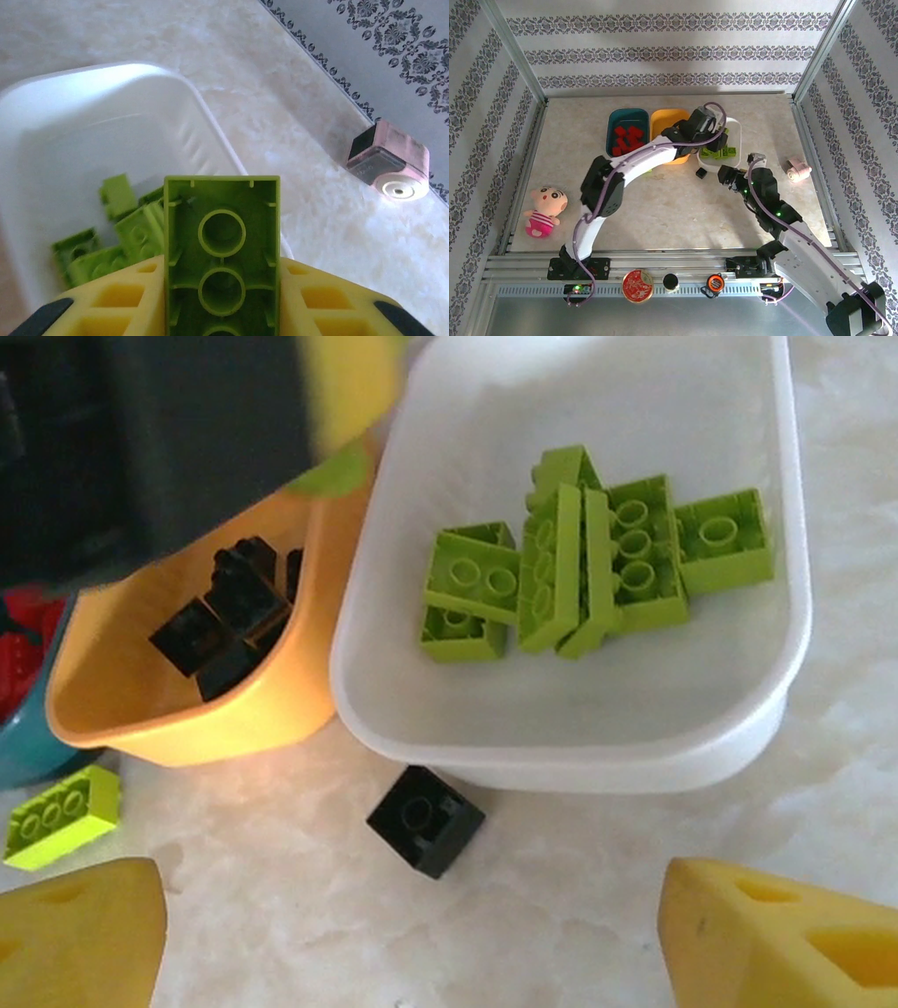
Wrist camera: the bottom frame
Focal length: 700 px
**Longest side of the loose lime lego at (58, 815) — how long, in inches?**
Roughly 2.9 inches at its longest.

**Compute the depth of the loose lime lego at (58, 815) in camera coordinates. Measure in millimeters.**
That's 369 millimeters.

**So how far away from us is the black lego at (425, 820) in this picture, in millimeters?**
261 millimeters, roughly.

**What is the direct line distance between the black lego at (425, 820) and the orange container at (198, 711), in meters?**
Straight line: 0.103 meters.

